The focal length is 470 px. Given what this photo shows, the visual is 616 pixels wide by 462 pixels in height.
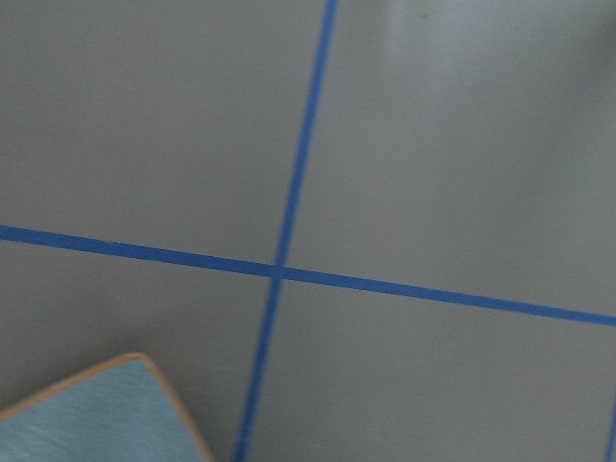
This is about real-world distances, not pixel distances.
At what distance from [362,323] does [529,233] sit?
0.637ft

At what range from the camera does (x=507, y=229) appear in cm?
45.0

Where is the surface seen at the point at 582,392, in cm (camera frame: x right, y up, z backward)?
(28.4, -16.7, -47.7)

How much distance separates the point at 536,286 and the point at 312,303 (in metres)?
0.232

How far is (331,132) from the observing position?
39.8cm

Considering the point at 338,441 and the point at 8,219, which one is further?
the point at 338,441

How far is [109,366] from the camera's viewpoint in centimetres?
32.1

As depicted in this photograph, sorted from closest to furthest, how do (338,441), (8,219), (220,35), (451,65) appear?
1. (8,219)
2. (220,35)
3. (338,441)
4. (451,65)

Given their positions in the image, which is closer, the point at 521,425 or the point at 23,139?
the point at 23,139

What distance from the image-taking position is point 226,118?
0.373 metres

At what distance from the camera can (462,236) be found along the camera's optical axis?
1.430 feet

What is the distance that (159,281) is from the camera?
1.176ft

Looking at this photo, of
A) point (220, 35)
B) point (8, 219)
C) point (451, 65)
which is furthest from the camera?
point (451, 65)

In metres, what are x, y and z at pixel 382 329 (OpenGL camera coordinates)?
(0.066, -0.088, -0.412)

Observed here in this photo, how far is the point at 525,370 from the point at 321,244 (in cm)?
24.6

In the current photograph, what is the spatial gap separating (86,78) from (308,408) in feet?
1.022

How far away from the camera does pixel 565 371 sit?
47.0 centimetres

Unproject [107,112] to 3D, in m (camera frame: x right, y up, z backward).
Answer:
(-0.149, 0.088, -0.348)

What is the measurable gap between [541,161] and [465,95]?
104mm

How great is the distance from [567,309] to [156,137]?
0.424 meters

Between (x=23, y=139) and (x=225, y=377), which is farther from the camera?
(x=225, y=377)

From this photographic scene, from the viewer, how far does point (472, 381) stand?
43.9cm

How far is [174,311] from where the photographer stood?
14.23 inches
